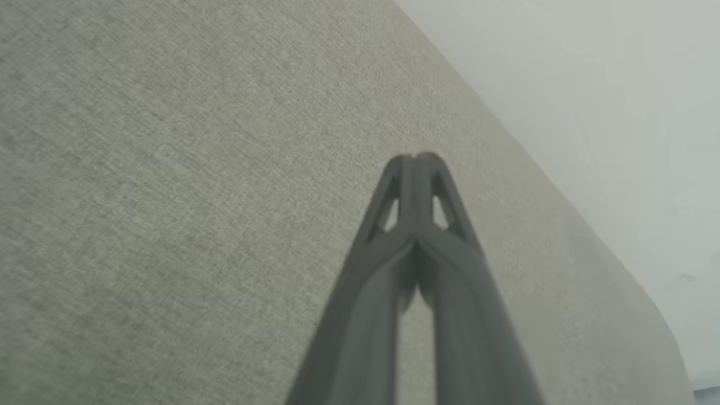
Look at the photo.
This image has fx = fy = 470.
Work out which of point (183, 383) and point (167, 61) is closer to the camera.

Point (183, 383).

Who's closer to the camera, point (151, 82) or point (504, 78)?

Point (151, 82).

Of point (588, 93) and point (77, 59), which has the smaller depth?

Point (77, 59).

